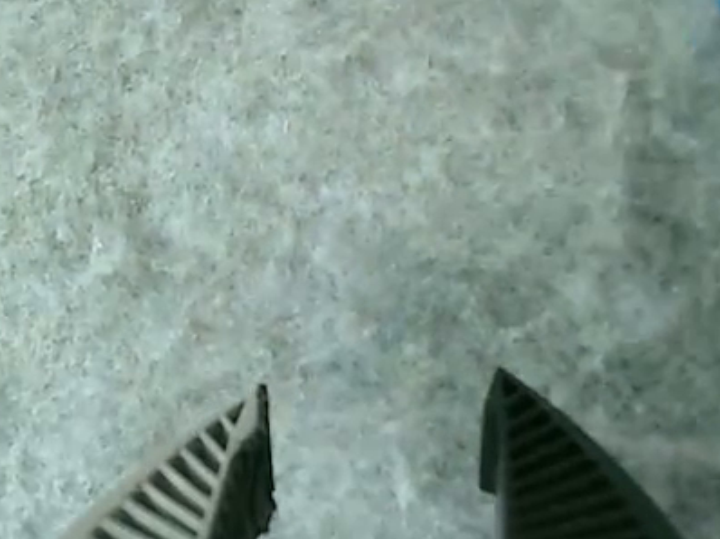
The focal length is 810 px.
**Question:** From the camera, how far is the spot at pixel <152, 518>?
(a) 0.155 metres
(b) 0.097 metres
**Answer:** (b)

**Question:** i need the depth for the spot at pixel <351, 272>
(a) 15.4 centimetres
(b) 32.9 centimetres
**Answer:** (a)

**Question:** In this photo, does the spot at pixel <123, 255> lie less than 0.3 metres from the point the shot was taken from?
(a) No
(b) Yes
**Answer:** (b)

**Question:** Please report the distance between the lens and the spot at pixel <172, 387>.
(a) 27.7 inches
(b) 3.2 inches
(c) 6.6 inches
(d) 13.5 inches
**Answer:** (c)

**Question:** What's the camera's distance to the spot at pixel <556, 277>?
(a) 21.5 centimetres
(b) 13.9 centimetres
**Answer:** (b)

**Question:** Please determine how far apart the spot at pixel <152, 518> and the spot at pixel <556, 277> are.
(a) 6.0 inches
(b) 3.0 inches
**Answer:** (b)

